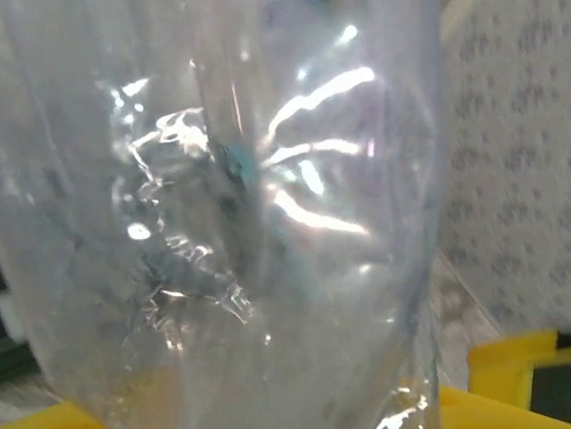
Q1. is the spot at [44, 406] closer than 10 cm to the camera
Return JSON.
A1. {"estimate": false}

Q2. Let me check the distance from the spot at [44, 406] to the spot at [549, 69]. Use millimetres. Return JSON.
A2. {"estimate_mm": 723}

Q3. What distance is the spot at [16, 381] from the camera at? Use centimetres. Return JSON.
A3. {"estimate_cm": 36.2}

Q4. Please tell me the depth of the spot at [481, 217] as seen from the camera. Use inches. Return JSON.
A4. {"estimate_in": 29.7}

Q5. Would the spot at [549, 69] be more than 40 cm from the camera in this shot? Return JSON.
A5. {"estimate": true}

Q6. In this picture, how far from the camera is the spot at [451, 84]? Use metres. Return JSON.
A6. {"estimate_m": 0.751}

